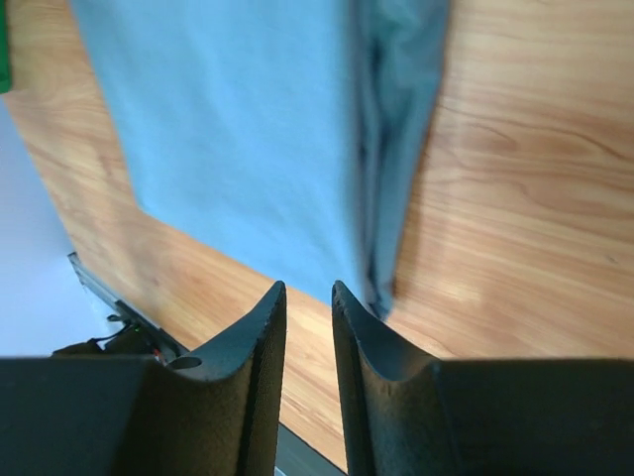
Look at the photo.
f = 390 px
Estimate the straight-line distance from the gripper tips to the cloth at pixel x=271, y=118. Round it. 10 cm.
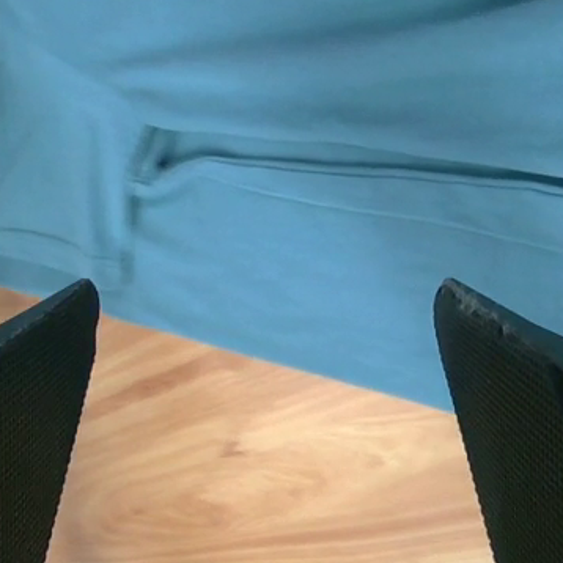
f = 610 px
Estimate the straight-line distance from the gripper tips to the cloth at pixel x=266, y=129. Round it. 19 cm.
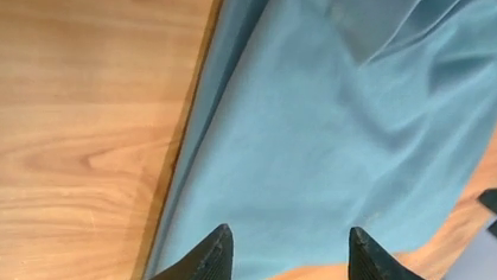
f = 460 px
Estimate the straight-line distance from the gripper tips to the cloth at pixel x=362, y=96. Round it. 10 cm.
